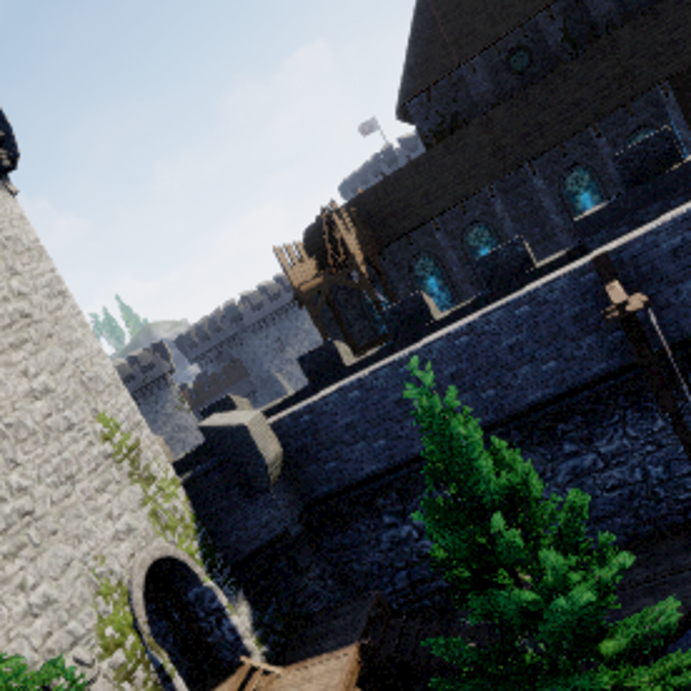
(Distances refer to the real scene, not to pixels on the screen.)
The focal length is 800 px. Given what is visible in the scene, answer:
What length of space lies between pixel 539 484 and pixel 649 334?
10.2m

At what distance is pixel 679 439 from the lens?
21.3 metres

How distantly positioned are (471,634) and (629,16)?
118ft

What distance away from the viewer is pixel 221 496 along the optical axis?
20.5 meters

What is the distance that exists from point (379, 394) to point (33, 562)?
35.6ft

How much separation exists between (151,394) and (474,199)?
3744 centimetres

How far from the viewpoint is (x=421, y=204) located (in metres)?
46.2

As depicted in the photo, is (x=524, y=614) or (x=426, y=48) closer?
(x=524, y=614)

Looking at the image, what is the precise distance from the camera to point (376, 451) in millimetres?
22195

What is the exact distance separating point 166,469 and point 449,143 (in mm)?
31550

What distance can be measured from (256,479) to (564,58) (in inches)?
1311

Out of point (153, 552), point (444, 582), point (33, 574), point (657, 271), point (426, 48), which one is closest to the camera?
point (33, 574)

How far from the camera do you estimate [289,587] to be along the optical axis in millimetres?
21370

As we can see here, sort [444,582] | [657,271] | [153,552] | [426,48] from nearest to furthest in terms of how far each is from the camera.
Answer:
[153,552] < [657,271] < [444,582] < [426,48]

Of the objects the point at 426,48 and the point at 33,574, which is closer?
the point at 33,574

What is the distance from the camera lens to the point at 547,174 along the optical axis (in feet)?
147

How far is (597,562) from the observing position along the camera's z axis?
39.4ft

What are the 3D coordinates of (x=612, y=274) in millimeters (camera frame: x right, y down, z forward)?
(5685, -1301, 20284)

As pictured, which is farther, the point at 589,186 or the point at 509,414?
the point at 589,186

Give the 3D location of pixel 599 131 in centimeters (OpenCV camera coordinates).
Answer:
(1117, -928, 4371)

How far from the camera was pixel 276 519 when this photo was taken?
2108 cm

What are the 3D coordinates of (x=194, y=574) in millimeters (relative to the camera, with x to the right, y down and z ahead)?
(-3578, 5438, 18145)

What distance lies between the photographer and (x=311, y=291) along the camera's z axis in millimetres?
40659
